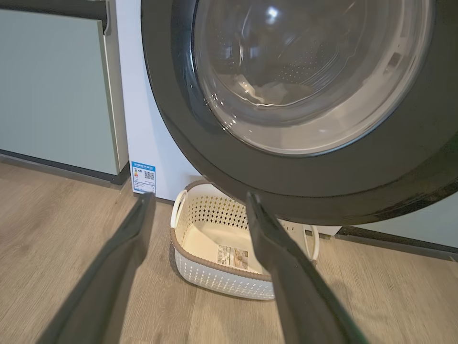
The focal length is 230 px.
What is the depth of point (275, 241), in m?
0.071
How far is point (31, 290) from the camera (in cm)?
50.6
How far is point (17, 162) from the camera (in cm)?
82.0
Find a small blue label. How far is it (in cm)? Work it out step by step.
Location: (143, 177)
Opposite edges: (131, 177), (155, 176)
Apparent size = sqrt((155 - 131)**2 + (177 - 176)**2) = 24 px
True size ~ 7.1 cm
Depth = focal length * true size / apparent size = 230 * 7.1 / 24 = 68.0 cm
